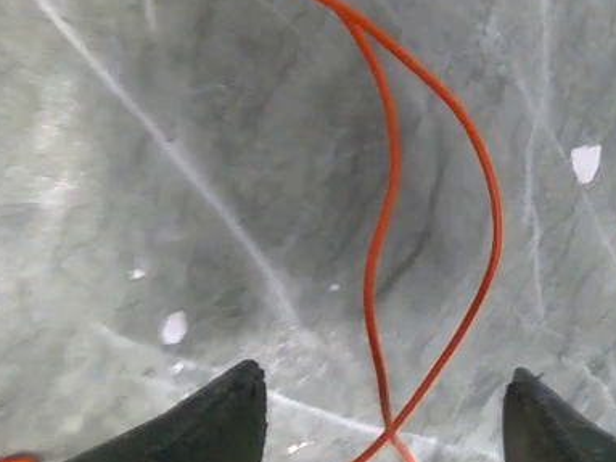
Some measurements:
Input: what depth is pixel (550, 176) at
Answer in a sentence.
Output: From where the picture was taken, pixel (550, 176) is about 16.5 cm away.
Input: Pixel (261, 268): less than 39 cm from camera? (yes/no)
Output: Yes.
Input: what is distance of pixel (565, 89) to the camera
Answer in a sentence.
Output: Along the camera's viewing axis, pixel (565, 89) is 15.9 cm out.
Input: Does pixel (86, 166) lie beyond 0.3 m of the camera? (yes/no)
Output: No.
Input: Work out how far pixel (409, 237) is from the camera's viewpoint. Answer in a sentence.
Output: Pixel (409, 237) is at a depth of 16.6 cm.
